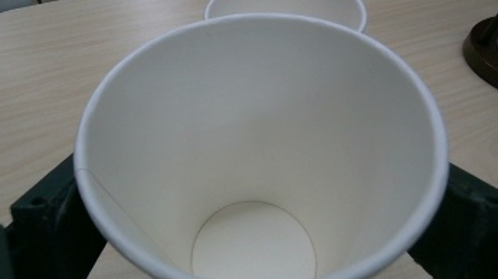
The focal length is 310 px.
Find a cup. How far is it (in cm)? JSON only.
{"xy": [261, 146], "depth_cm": 12.9}
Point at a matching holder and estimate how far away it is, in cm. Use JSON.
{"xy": [487, 53], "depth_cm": 23.5}
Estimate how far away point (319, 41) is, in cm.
9.2
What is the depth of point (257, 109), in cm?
11.5
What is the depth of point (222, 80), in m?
0.10
